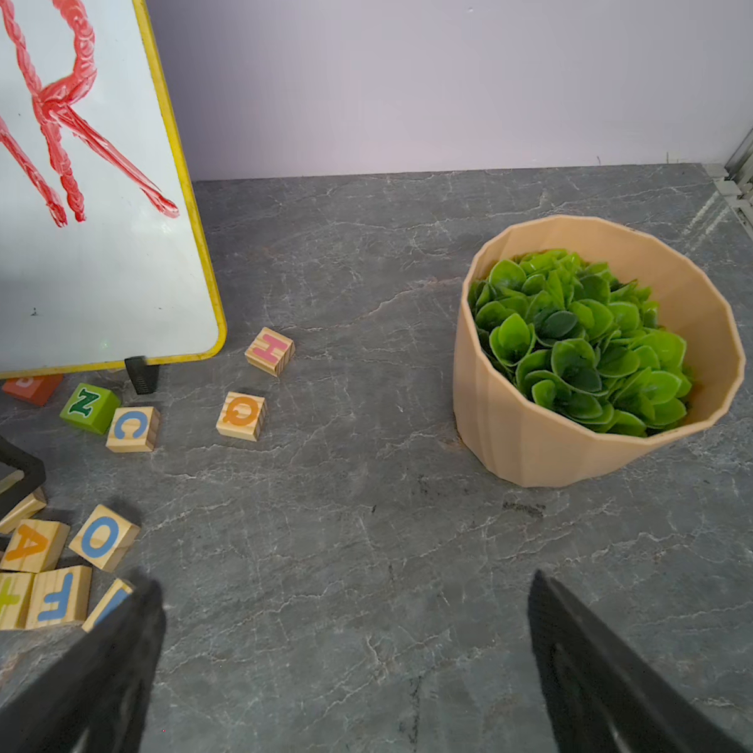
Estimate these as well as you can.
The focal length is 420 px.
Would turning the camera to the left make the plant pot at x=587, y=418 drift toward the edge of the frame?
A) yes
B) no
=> A
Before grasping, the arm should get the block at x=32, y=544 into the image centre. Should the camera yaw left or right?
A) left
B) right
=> A
